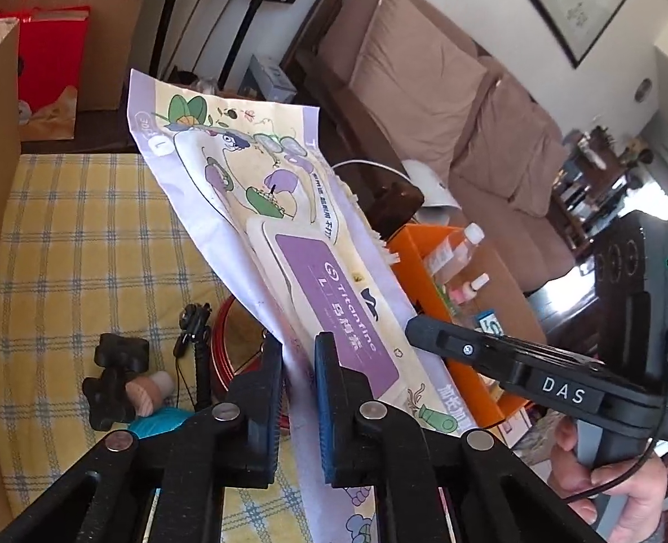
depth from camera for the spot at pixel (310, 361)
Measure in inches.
About 4.7 inches.
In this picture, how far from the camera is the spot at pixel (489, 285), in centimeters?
About 60.4 centimeters.
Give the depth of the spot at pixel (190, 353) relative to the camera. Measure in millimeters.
About 232 millimeters.
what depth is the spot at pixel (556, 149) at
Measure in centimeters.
About 161.4 centimeters.
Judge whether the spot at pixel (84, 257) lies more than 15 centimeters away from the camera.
Yes.
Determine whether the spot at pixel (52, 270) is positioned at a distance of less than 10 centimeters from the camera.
No.
